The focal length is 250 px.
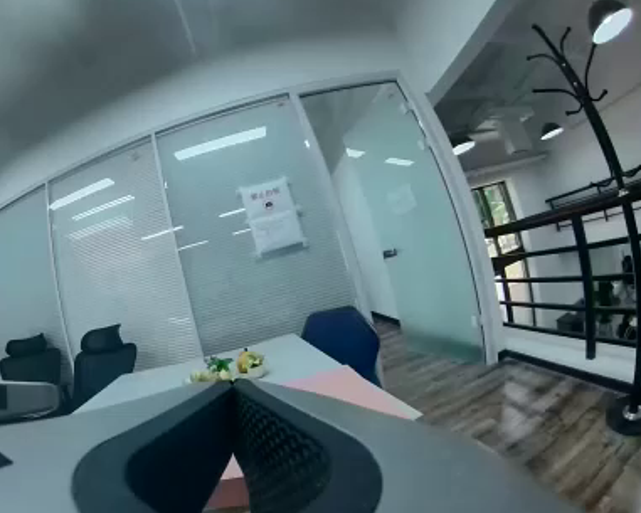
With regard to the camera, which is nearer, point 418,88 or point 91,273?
point 91,273

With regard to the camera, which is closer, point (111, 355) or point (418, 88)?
point (111, 355)

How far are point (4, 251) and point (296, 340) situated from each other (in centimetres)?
275.4

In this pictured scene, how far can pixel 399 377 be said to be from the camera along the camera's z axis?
2.101 meters

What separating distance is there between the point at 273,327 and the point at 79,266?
1556 millimetres

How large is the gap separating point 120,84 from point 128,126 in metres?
0.514

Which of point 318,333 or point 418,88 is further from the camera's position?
point 418,88

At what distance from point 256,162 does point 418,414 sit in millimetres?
1675

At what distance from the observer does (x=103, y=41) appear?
1283mm

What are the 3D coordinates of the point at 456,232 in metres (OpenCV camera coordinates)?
(1.058, -0.175, 1.995)

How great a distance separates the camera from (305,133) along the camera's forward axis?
1764 millimetres

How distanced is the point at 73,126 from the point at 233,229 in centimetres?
184.9

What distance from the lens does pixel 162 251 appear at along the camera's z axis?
149.2 cm

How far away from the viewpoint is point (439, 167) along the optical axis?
1984 mm

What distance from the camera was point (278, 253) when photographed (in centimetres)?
166.3

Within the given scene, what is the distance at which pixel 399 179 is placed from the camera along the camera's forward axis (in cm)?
231.3

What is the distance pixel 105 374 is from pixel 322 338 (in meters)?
1.319

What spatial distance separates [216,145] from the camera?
1.641 meters

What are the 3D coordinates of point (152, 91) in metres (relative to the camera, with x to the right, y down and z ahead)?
(-1.287, -1.418, 1.565)

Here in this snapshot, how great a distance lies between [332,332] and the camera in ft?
4.673

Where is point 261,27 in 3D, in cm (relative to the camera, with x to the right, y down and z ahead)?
(-35.6, -202.6, 177.4)
